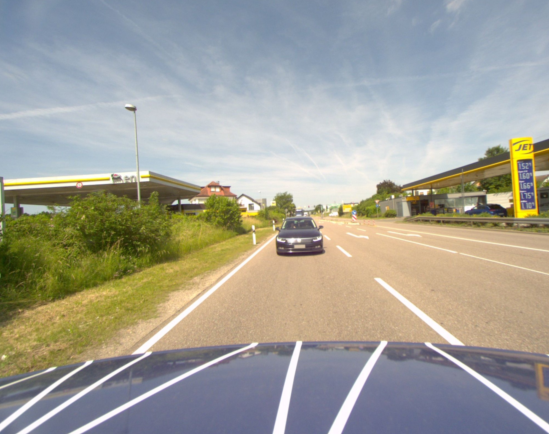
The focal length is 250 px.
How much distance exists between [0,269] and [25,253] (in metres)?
0.69

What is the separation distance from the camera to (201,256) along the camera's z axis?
1148 cm

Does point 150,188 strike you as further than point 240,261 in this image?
Yes

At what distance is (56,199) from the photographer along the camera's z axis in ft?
119

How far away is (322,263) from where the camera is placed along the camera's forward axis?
27.4 feet

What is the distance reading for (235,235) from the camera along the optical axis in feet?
68.6

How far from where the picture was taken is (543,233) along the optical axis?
11688 millimetres

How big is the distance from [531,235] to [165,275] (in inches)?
687

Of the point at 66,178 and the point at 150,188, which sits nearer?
the point at 66,178

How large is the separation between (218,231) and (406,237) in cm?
1227

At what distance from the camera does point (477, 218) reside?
16.5 m

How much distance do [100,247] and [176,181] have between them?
23.7 metres

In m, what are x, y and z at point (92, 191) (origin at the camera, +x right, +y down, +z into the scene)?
(-19.54, -2.76, 29.61)

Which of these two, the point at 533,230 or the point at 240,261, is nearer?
the point at 240,261

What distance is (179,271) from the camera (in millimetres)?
8735

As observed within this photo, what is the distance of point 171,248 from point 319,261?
649 cm

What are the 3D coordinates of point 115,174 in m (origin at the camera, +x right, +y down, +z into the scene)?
(-14.80, -3.98, 25.36)

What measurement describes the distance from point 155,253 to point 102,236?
2.27 meters

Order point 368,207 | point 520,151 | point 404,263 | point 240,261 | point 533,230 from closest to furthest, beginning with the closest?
point 404,263 < point 240,261 < point 533,230 < point 520,151 < point 368,207

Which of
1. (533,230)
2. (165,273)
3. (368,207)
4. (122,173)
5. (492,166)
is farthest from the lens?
(368,207)

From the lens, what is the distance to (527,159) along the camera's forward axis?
15.2m

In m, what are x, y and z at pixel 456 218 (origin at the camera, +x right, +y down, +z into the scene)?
(14.80, 0.11, 18.86)

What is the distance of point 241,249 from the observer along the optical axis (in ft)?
42.9
